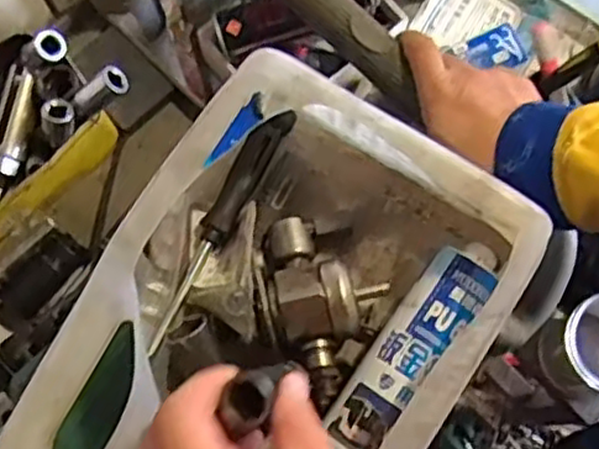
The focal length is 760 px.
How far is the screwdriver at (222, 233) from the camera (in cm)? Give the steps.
Edges: (279, 113), (147, 352)
Physical size across the line of sight ≈ 17.1 cm
Size in pixels = √((279 − 147)² + (352 − 113)²) = 273 px
Distance = focal length × physical size ÷ size in pixels = 760 × 17.1 ÷ 273 = 47.6 cm
